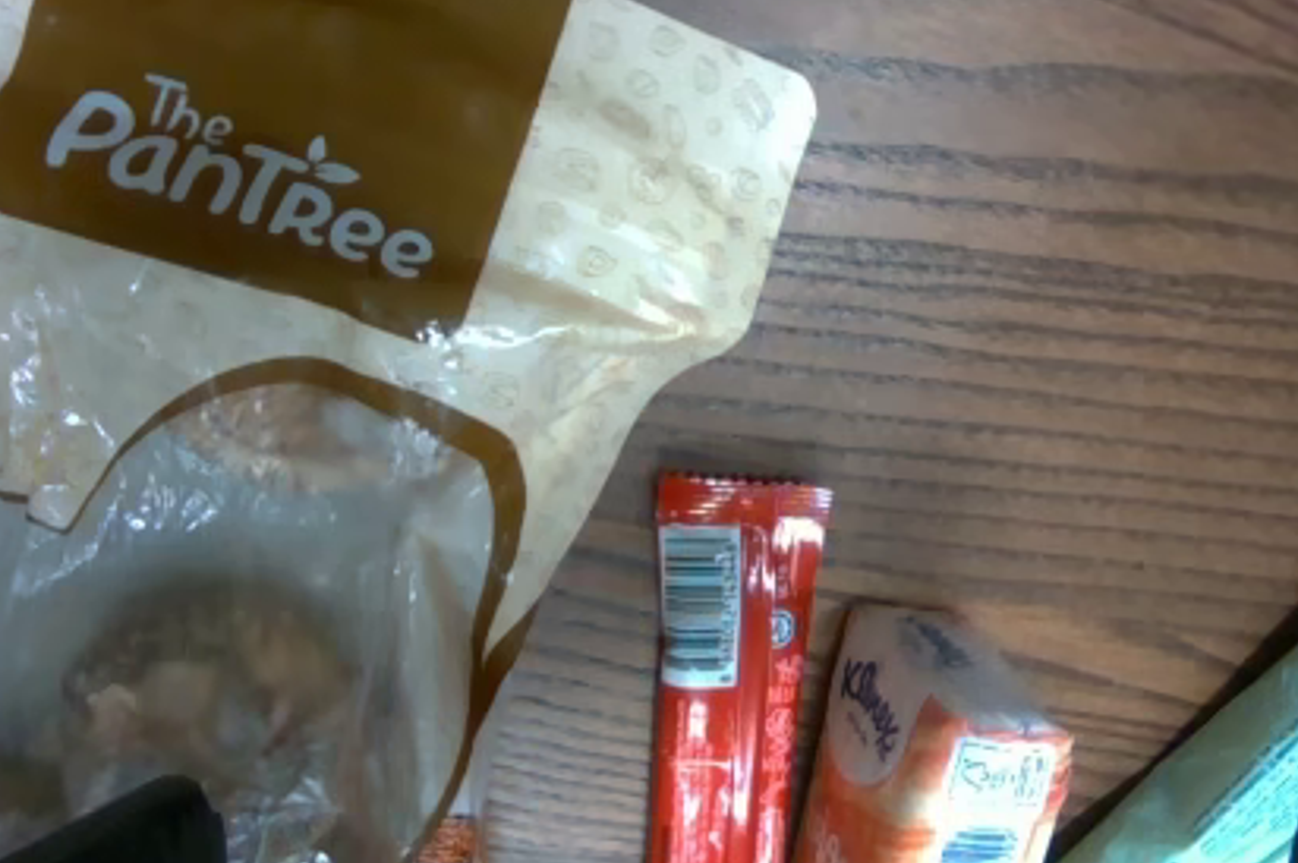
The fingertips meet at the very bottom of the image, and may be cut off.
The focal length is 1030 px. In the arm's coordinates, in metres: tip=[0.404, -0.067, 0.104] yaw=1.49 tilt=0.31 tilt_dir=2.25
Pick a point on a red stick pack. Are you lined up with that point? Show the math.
Red stick pack: at (735, 524)
Going straight down, the gripper lands at: (608, 514)
Gap right in the image ≈ 0.024 m
Gap up in the image ≈ 0.000 m
Image right, in the arm's axes = (cos(yaw), sin(yaw)) = (cos(1.49), sin(1.49)) = (0.081, 0.997)
Image up, in the arm's axes = (-sin(yaw), cos(yaw)) = (-0.997, 0.081)
Move = gap right × image right + gap up × image up = 0.024 × (0.081, 0.997) + 0.000 × (-0.997, 0.081) = (0.002, 0.024) m
New position = tip + move = (0.404, -0.067) + (0.002, 0.024) = (0.406, -0.043) m
Length of the move = √(0.002² + 0.024²) = 0.024 m
Lined up (within 0.02 m)? 0.024 ≥ 0.02, so no
